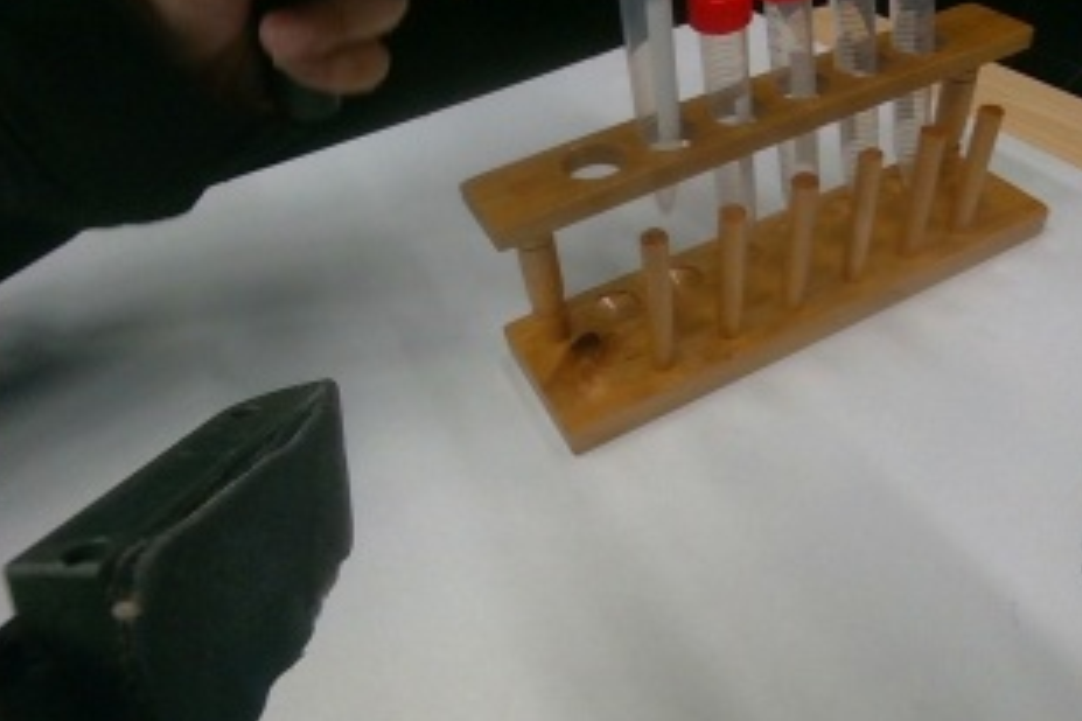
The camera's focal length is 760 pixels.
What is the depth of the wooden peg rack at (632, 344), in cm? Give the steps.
True size ≈ 19.6 cm
Opposite edges: (528, 313), (993, 147)
Size in the image = sqrt((993 - 528)^2 + (313 - 147)^2) = 494 px
Distance = focal length * true size / size in the image = 760 * 19.6 / 494 = 30.2 cm
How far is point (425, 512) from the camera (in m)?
0.27
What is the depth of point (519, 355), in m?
0.30
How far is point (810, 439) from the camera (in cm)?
28.0
